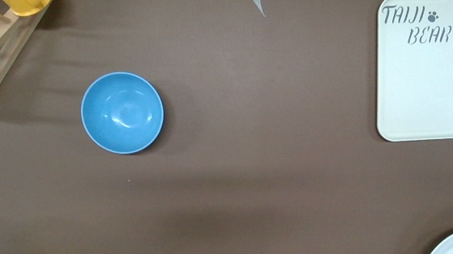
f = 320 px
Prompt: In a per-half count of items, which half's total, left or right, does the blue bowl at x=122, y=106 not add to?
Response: Right

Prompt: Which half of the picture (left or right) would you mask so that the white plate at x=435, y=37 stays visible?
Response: Left

